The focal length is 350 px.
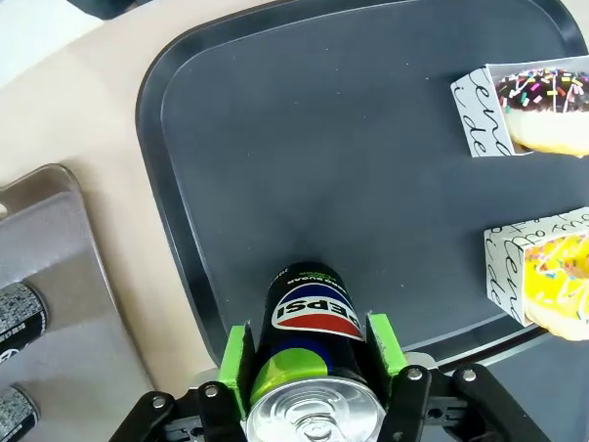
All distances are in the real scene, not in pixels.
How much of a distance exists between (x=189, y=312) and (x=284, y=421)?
6.06 inches

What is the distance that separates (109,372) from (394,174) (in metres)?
0.270

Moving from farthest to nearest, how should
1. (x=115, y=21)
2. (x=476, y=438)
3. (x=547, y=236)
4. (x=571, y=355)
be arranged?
(x=571, y=355)
(x=115, y=21)
(x=547, y=236)
(x=476, y=438)

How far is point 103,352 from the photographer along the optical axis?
246 millimetres

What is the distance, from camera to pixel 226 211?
22.6 centimetres

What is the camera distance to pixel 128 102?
217 millimetres

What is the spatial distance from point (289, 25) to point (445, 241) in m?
0.176

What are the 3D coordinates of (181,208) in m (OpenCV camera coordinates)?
(-0.075, -0.008, 0.226)

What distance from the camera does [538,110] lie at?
13.9 cm

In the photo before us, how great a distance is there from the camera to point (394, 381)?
10.3cm

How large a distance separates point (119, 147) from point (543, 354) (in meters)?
0.378

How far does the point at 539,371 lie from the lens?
241 millimetres

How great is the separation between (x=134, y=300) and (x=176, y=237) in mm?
64

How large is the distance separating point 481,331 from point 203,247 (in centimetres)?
21.3

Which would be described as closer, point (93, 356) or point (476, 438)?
point (476, 438)

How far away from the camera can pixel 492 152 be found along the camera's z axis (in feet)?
0.610

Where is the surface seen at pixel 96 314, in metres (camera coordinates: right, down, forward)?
(-0.156, 0.072, 0.241)

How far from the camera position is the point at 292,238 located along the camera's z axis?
0.746 feet

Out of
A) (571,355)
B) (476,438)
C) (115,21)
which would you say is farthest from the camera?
(571,355)

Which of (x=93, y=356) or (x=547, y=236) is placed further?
(x=93, y=356)

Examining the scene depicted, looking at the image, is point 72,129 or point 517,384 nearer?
point 72,129

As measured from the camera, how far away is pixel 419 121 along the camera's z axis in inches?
8.36

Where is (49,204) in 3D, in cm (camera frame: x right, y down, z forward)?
(-19.0, -1.4, 22.9)
